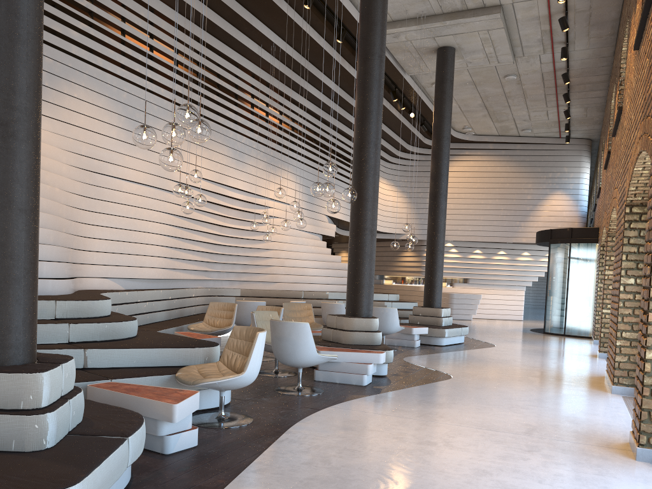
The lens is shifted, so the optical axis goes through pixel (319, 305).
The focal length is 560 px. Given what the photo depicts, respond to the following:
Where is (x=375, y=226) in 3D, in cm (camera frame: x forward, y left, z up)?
(760, -76, 106)

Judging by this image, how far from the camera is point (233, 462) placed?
142 inches

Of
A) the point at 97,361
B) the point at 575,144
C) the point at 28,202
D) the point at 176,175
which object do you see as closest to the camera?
the point at 28,202

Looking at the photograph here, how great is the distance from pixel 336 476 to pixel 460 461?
3.10 feet

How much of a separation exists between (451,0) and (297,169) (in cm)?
486

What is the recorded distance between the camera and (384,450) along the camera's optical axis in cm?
400

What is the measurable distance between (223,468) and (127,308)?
497 centimetres

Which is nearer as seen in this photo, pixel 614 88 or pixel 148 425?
pixel 148 425

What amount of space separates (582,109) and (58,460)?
1652cm

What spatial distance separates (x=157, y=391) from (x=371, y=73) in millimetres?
5372

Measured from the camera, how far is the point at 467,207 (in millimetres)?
19073

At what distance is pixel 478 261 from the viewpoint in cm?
1989

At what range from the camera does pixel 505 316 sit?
67.1 feet

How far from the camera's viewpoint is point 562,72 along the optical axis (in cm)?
1279

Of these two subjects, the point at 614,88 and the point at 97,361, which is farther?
the point at 614,88

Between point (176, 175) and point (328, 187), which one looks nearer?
point (328, 187)

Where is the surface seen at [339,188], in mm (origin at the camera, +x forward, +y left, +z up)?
(15493, -558, 3231)

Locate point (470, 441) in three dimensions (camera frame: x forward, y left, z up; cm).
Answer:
(432, -116, -105)

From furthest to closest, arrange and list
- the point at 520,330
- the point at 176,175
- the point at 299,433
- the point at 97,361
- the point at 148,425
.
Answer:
the point at 520,330, the point at 176,175, the point at 97,361, the point at 299,433, the point at 148,425

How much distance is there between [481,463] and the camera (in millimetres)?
3793

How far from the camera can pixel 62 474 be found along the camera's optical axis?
2303mm

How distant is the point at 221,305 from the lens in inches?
351

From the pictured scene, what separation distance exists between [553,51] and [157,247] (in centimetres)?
903
